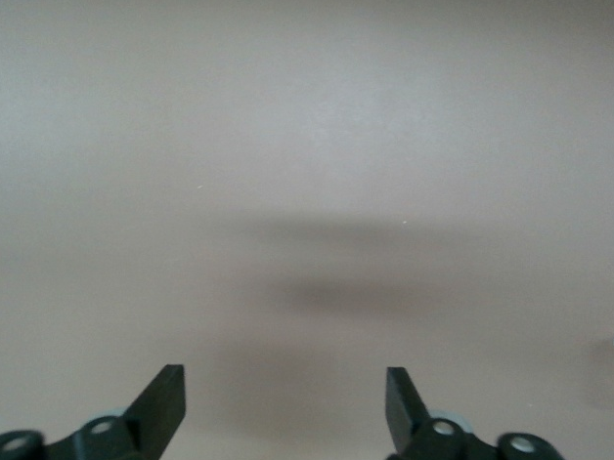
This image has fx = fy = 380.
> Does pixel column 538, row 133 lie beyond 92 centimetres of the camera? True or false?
false
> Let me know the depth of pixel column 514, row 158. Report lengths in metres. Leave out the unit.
0.457
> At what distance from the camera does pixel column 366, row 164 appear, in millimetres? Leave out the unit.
479
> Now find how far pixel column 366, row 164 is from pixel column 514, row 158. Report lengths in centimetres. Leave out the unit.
18.0
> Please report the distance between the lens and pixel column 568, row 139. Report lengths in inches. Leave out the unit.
17.6
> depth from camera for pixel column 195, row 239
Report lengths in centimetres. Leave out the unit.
52.3
